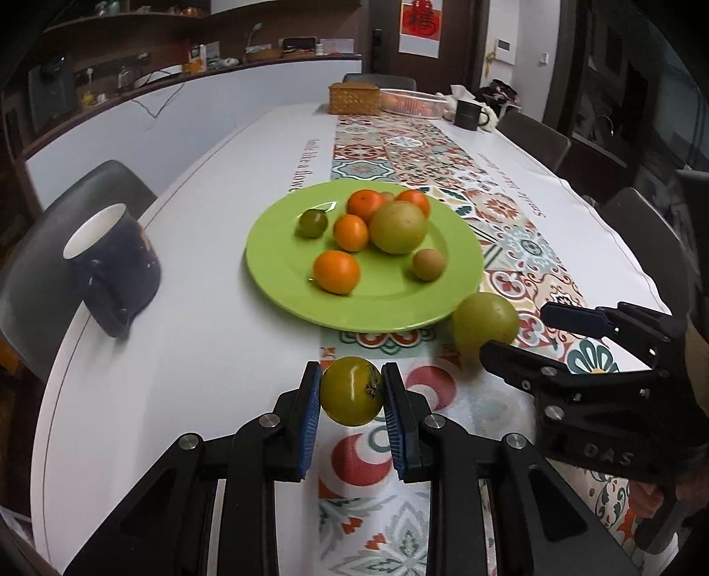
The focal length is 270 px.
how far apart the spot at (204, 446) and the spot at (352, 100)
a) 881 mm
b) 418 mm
a
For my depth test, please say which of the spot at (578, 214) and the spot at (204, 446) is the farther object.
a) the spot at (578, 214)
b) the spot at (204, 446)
a
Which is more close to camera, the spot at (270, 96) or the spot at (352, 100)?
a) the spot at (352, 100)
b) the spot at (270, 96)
a
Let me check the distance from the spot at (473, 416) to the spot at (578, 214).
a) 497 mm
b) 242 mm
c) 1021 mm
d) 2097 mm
a
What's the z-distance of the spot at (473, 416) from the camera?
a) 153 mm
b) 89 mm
a
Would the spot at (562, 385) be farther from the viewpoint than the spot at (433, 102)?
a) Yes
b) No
b
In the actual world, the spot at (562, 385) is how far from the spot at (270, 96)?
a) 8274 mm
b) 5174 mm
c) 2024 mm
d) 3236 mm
c
